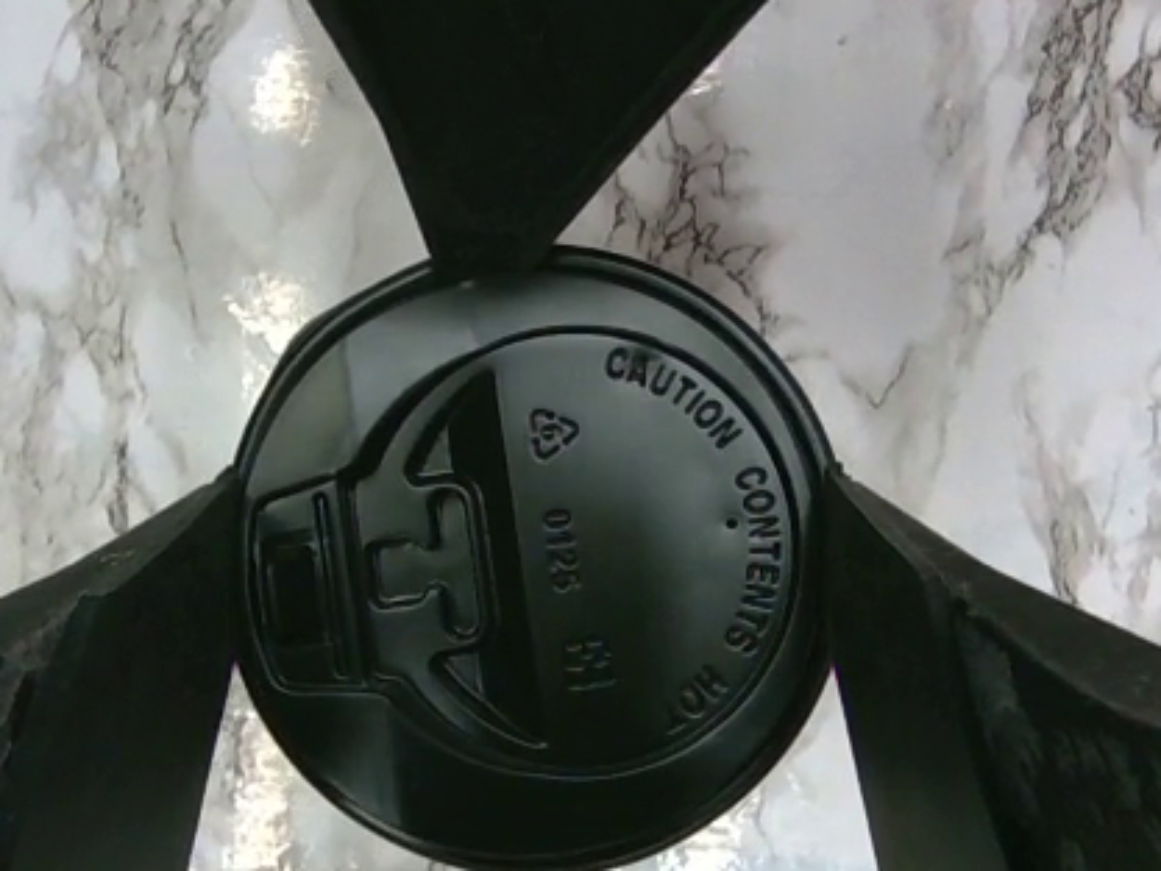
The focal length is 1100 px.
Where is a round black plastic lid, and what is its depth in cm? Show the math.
Location: (533, 630)
Edges: (246, 562), (806, 562)
Apparent size = 806 - 246 = 560 px
Physical size ≈ 7.3 cm
Depth = focal length · physical size / apparent size = 1100 · 7.3 / 560 = 14.3 cm
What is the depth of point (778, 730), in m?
0.142
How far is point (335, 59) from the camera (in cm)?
27.7
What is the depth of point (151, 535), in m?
0.124
